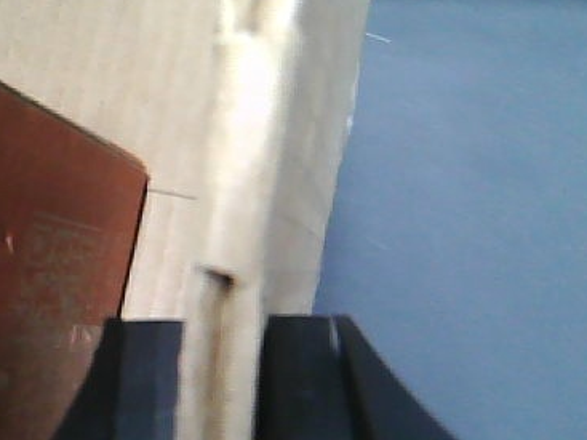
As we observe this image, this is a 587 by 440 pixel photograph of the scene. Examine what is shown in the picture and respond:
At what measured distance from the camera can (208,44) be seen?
0.276 m

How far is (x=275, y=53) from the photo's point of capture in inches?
3.31

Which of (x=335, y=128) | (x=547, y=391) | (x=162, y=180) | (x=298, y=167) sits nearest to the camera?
(x=298, y=167)

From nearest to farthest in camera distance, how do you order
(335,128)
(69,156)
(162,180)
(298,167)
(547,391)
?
1. (298,167)
2. (335,128)
3. (69,156)
4. (162,180)
5. (547,391)

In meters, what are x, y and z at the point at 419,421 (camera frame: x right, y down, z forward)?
(0.013, 0.021, 0.088)

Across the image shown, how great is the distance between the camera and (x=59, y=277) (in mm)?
195

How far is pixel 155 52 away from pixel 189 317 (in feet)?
0.667

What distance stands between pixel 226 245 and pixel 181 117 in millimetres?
193

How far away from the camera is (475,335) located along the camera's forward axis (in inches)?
22.75

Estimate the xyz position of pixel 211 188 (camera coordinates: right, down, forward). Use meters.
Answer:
(-0.009, -0.003, 0.084)

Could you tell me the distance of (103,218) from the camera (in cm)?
21.9

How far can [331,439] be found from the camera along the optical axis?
0.284 ft

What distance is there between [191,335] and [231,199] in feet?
0.050

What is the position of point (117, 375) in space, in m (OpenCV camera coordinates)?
(-0.021, 0.018, 0.095)

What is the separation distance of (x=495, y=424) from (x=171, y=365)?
0.495 m

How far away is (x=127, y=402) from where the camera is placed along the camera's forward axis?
0.090 metres

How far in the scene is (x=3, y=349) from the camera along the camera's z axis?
17.7 cm

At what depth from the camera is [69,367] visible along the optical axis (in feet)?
0.702

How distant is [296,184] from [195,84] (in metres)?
0.167

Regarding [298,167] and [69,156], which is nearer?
[298,167]

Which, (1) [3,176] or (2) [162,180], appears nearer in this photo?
(1) [3,176]

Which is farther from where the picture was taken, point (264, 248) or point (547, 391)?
point (547, 391)

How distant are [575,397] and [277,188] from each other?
515 millimetres
